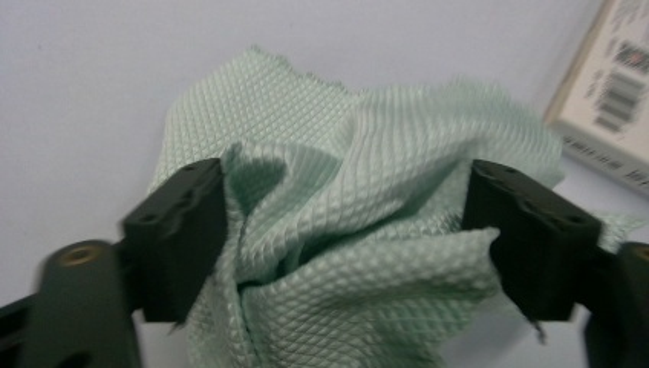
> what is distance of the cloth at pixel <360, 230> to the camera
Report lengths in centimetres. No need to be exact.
Somewhere near 10 centimetres.
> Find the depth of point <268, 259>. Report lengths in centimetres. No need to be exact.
About 10 centimetres.
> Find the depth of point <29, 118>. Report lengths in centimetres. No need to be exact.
Its depth is about 15 centimetres.
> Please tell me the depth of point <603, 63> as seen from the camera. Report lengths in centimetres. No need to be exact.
Somewhere near 14 centimetres.
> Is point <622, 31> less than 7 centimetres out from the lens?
no
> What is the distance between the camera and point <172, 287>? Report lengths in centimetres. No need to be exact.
I'd say 7 centimetres.
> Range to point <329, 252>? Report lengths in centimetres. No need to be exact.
About 9 centimetres from the camera.
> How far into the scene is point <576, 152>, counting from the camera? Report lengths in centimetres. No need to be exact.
14 centimetres or so.
